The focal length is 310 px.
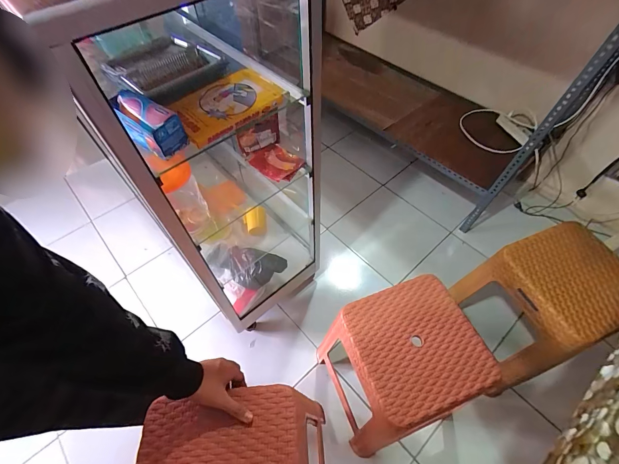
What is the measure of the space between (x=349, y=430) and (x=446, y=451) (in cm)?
31.4

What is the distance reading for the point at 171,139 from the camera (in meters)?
0.50

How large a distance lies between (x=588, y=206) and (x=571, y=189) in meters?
0.11

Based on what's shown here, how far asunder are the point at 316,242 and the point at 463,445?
32.31 inches

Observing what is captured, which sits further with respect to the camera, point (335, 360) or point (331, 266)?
point (331, 266)

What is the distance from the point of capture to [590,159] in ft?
4.46

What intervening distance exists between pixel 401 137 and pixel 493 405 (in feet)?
4.00

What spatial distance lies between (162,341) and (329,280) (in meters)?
0.91

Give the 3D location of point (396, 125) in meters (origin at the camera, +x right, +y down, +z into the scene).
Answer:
(0.460, -0.560, 1.645)

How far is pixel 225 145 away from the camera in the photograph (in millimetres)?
1194

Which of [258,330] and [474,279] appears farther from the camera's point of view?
[258,330]

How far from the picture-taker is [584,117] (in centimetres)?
127.9

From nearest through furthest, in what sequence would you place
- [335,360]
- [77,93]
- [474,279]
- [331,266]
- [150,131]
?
[77,93]
[150,131]
[474,279]
[335,360]
[331,266]

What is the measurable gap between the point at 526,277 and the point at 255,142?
786 mm

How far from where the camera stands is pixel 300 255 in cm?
120.3

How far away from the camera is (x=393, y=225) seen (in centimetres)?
164.2

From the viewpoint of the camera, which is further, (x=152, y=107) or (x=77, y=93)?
(x=152, y=107)

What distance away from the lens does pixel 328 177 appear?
1685 mm

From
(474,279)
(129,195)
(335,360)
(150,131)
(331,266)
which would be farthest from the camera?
(129,195)

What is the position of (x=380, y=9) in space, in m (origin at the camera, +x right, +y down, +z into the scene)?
(0.399, -1.254, 1.760)

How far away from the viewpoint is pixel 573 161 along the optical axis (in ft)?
4.61

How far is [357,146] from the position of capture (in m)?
1.79

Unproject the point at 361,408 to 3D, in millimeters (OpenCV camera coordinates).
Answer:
(173, 585, 1032)
